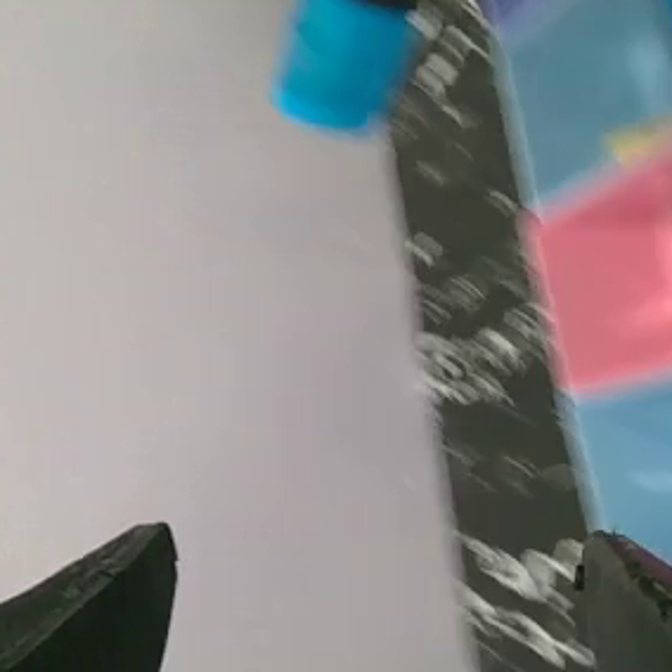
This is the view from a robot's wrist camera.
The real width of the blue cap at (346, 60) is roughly 25 mm.
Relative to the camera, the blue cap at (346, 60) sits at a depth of 198 mm.
